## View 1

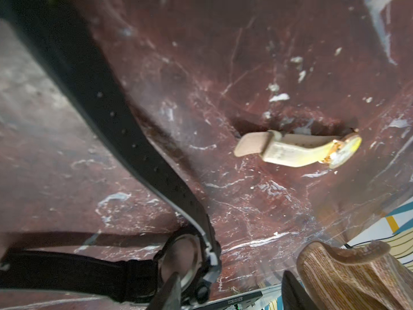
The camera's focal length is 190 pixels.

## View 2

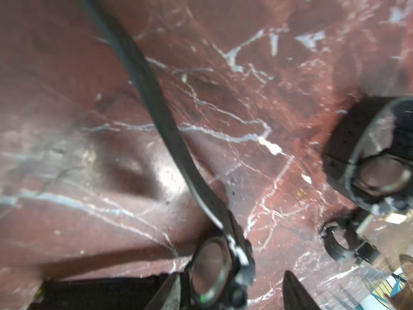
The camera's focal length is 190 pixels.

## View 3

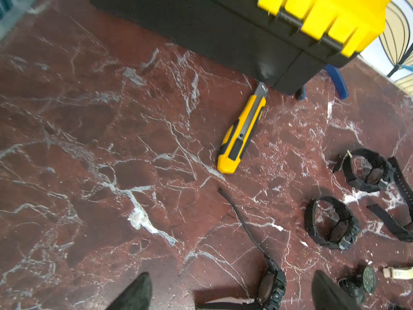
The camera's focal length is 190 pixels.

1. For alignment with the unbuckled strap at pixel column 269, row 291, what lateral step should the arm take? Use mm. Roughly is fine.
47 millimeters to the right
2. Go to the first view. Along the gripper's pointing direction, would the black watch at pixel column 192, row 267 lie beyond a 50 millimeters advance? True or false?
False
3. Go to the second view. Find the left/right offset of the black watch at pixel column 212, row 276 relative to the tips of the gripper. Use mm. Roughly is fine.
10 millimeters to the left
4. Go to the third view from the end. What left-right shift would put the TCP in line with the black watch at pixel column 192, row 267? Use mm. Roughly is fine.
25 millimeters to the left
